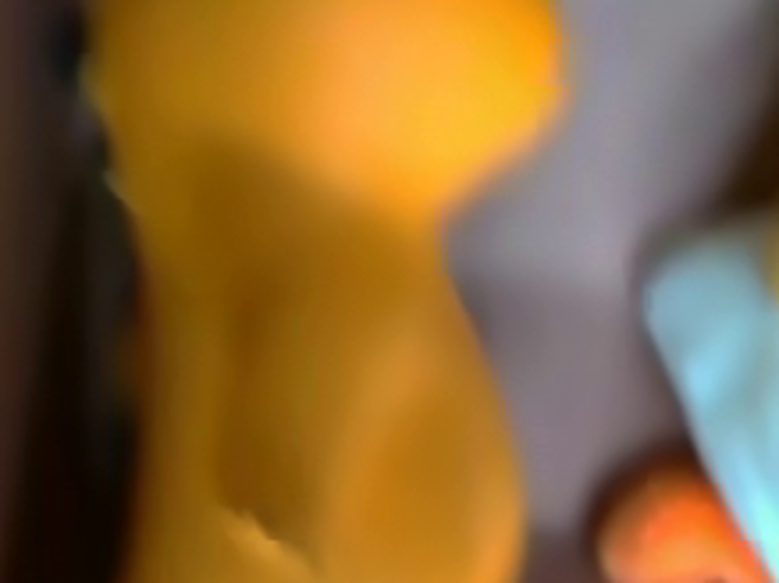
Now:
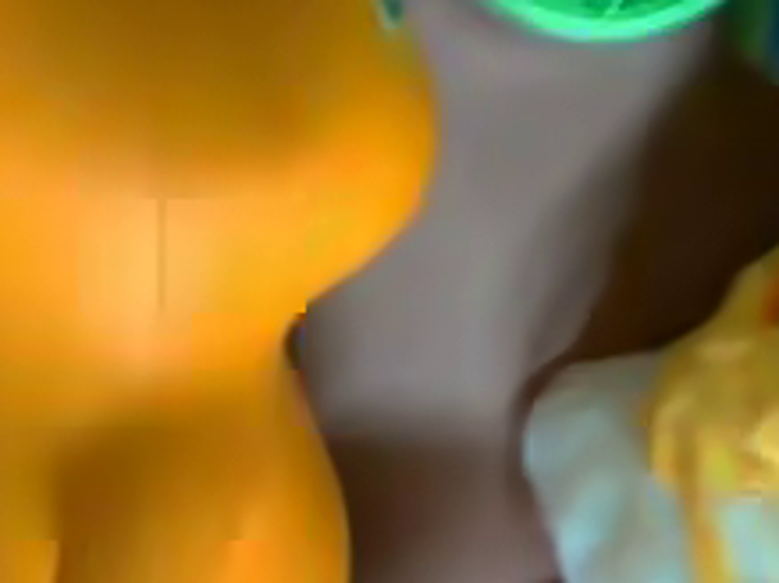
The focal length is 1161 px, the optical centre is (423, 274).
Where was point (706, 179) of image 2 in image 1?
out of view
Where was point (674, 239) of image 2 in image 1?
out of view
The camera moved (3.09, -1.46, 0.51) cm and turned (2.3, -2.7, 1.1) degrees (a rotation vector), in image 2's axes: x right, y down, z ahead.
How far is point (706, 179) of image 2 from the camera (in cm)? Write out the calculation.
Match in image 1: out of view, so can't triangulate
Depth by eye ≈ 18.9 cm
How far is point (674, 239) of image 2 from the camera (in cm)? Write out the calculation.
Match in image 1: out of view, so can't triangulate
Depth by eye ≈ 19.2 cm
